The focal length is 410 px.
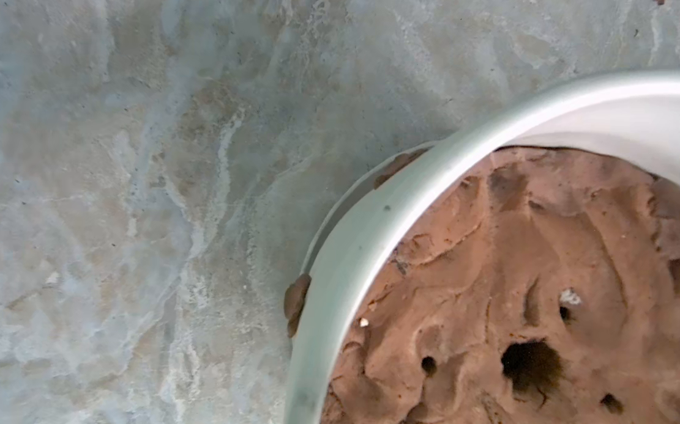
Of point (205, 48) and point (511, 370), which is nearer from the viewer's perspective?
point (511, 370)

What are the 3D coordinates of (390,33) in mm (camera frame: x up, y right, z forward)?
(107, 33, 268)

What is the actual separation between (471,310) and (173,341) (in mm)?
188

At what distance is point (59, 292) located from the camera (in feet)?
0.813

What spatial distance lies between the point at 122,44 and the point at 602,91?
25.7 cm

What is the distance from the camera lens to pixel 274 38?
0.262 m

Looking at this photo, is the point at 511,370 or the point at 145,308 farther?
the point at 145,308

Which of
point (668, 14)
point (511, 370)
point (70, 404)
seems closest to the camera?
point (511, 370)

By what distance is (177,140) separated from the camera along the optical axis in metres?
0.256

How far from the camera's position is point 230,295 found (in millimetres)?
256

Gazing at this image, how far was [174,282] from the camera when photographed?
0.253 metres

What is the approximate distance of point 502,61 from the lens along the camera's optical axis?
274 mm

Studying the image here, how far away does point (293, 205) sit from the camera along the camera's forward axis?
0.261 m

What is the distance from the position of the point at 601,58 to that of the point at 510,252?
0.212m

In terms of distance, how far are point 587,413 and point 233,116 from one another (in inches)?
9.05

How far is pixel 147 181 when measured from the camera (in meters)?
0.254

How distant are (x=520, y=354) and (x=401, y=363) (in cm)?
4.5

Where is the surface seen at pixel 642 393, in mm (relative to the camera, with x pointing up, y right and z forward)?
(-64, 113, 148)

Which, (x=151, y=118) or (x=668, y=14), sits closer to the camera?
(x=151, y=118)

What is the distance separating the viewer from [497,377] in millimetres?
146

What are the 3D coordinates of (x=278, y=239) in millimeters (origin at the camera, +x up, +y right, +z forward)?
(-17, -38, 259)

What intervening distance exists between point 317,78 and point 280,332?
0.498 ft

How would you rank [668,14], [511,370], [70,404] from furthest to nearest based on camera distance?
[668,14] > [70,404] > [511,370]
